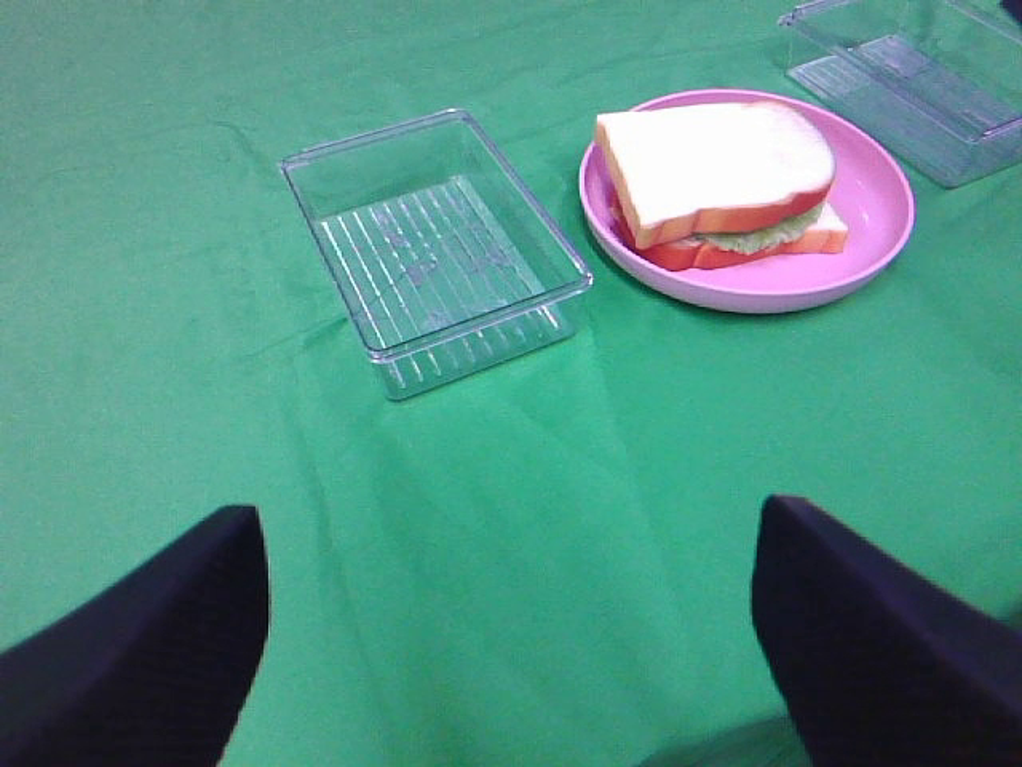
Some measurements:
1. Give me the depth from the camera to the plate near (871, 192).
53.3 centimetres
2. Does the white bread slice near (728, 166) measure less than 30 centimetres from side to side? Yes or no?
yes
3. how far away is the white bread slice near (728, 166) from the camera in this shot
48.8 centimetres
